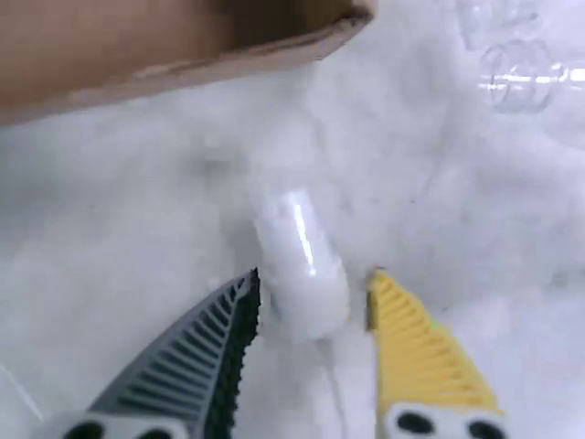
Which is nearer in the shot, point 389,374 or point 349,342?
point 389,374

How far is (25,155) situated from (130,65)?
44 millimetres

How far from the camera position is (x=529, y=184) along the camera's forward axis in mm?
148

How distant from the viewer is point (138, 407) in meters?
0.081

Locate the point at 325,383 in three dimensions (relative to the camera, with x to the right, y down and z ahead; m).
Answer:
(0.012, 0.062, 0.157)

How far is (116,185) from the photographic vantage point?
136mm

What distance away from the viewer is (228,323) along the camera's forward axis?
0.107 m

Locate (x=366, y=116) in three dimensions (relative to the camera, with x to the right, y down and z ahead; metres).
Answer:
(0.024, -0.035, 0.137)

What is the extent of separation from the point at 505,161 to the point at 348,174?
5.6cm

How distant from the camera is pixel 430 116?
13.9cm

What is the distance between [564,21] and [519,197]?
0.060 m

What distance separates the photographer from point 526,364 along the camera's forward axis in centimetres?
16.3

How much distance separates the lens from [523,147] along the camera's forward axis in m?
0.145

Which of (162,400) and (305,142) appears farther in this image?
(305,142)

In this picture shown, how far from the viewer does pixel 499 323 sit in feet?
0.520

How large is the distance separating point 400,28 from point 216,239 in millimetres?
91

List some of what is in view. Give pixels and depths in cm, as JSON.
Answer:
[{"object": "box", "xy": [137, 56], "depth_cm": 13.3}, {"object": "table", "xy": [475, 210], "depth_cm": 14.9}]
